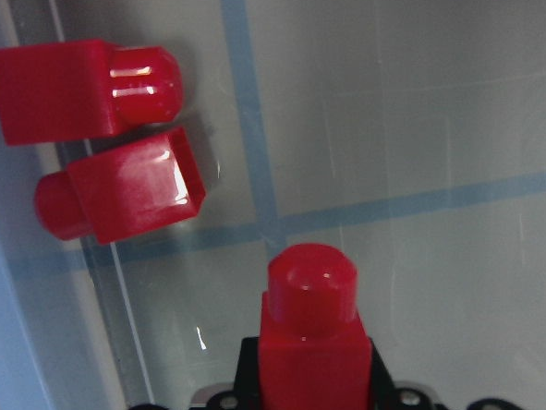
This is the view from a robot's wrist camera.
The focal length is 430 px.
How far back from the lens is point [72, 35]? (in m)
0.19 metres.
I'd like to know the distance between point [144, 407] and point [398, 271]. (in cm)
16 centimetres.
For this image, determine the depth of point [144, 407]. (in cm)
11 centimetres.
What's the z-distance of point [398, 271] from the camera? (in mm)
234 millimetres.
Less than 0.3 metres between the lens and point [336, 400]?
Yes.
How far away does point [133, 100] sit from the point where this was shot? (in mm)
166 millimetres.
